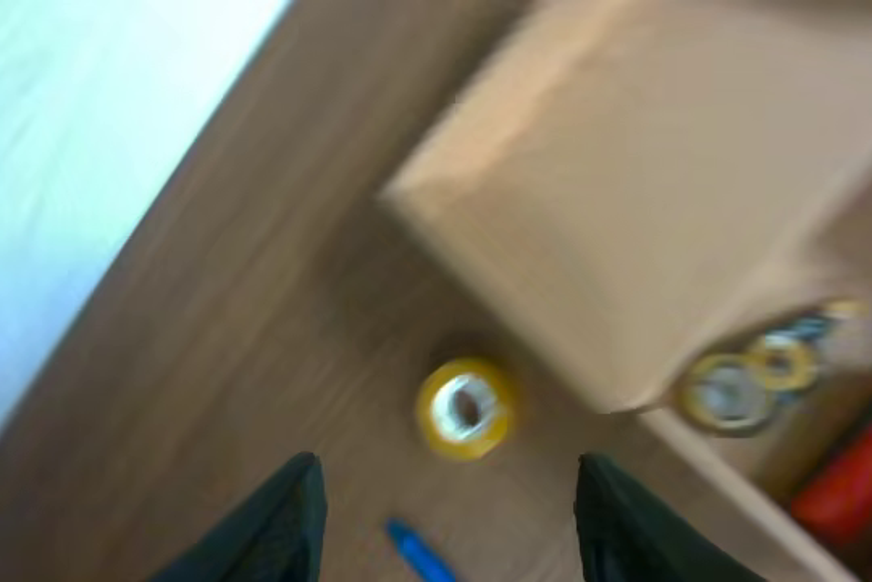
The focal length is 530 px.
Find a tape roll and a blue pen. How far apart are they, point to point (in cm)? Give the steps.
Tape roll: pixel (464, 403), depth ≈ 31.5 cm
Blue pen: pixel (414, 550), depth ≈ 32.6 cm
Offset across the image ≈ 9.9 cm
Depth offset = 32.6 - 31.5 = 1.1 cm
Distance = √(offset across the image² + depth offset²) = √(9.9² + 1.1²) = 10.0 cm
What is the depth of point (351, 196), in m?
0.369
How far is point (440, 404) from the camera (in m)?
0.316
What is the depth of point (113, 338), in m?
0.421
